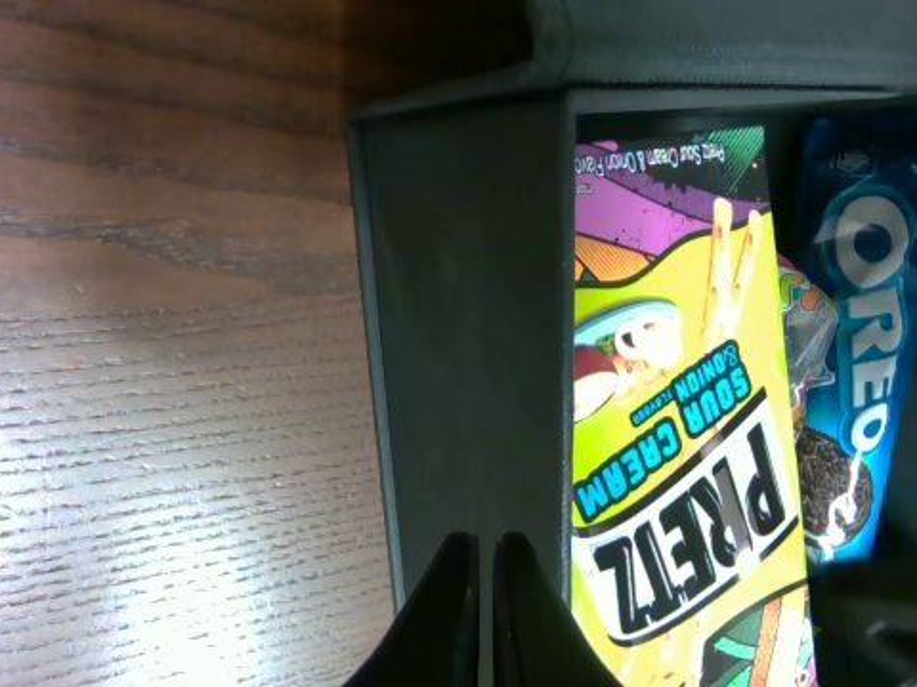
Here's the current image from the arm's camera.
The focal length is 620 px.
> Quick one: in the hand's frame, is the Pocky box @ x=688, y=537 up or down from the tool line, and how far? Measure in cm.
It's 3.2 centimeters down.
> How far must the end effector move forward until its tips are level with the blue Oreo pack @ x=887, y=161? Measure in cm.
12.7 centimeters along the approach axis.
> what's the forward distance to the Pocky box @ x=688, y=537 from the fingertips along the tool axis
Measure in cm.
Close to 3.9 centimeters.
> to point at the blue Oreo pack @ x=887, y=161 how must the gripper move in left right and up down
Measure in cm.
It needs 12.7 centimeters right and 3.9 centimeters up.
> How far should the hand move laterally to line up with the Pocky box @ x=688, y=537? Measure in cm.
That's 4.9 centimeters right.
